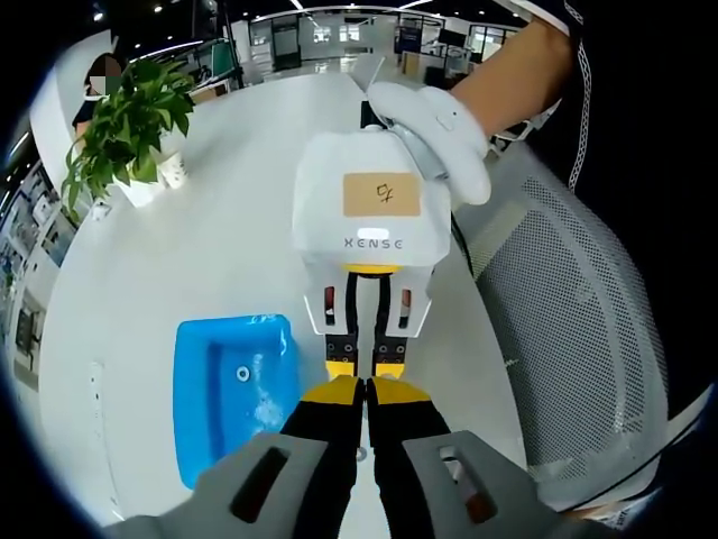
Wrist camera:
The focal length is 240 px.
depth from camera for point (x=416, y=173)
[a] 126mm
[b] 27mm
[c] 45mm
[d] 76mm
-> d
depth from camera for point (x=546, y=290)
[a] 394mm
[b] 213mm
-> b
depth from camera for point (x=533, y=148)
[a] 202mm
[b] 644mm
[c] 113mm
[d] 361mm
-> a
